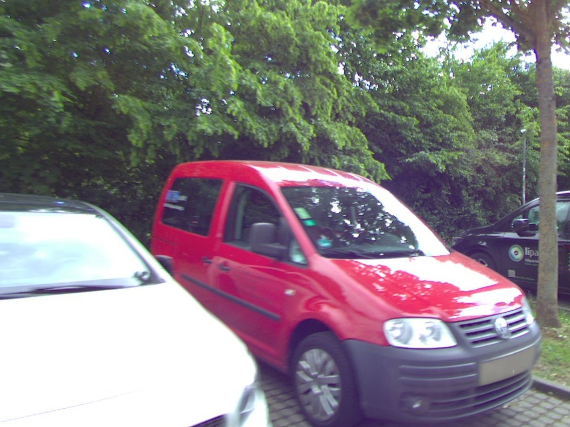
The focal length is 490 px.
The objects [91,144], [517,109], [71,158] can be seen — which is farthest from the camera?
[517,109]

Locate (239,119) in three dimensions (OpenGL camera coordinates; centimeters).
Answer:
(-84, 175, -967)

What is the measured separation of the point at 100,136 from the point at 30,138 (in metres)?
3.47

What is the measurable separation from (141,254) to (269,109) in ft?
24.3

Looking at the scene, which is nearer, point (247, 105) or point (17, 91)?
point (17, 91)

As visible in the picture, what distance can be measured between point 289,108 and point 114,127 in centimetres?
427

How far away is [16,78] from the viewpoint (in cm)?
879

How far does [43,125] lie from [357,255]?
25.3 feet

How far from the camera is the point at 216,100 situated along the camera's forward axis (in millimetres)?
9839

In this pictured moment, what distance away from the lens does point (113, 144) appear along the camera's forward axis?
1165cm

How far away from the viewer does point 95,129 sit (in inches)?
428

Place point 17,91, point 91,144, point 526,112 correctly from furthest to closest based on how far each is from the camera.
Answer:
point 526,112
point 91,144
point 17,91

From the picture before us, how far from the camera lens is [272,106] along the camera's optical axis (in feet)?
33.7

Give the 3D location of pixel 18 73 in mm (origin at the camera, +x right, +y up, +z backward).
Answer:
(-4483, 2308, -9048)

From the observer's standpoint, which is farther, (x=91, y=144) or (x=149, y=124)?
(x=91, y=144)

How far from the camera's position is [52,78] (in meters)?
9.26

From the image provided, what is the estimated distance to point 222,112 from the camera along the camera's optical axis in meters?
9.81

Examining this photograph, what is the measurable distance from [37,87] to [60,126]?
0.72m

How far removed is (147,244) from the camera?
3297 mm

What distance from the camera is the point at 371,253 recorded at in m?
3.52

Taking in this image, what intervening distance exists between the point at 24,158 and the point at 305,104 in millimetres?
5578

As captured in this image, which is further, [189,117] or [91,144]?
[91,144]

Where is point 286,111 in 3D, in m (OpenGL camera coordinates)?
(0.06, 1.95, -9.88)
